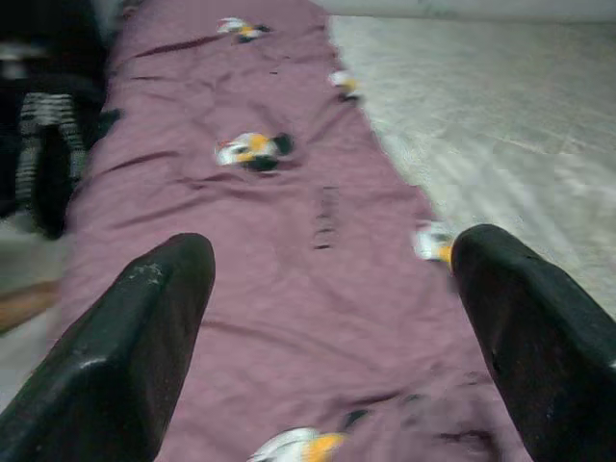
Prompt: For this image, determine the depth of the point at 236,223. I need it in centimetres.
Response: around 51.6 cm

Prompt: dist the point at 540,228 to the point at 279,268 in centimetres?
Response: around 40.4 cm

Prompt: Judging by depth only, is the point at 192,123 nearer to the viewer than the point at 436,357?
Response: no

